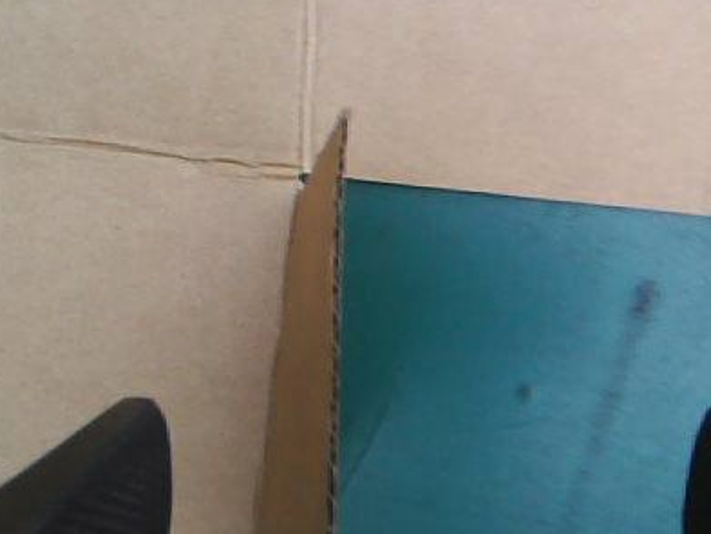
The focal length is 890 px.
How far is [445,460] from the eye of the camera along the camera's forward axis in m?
0.23

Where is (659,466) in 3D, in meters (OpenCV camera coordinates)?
(0.077, 0.050, 0.224)

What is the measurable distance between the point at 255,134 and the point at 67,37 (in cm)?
5.1

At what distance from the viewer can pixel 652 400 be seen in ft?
0.73

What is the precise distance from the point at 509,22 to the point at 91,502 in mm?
159

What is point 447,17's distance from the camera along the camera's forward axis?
21.8cm

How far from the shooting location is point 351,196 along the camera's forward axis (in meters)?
0.23

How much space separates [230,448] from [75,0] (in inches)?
4.64

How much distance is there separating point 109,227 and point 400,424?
88mm

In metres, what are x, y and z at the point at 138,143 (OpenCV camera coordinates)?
(-0.054, -0.031, 0.227)

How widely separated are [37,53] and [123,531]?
15.3 cm

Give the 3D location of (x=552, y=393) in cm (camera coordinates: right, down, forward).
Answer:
(5.0, 3.2, 22.5)

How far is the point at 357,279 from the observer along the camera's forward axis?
0.23 m

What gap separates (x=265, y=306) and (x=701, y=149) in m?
0.12

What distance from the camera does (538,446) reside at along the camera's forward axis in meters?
0.23

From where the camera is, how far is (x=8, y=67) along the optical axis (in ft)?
0.74

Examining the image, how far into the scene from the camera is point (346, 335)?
229 millimetres

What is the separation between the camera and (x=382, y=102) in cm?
22.2
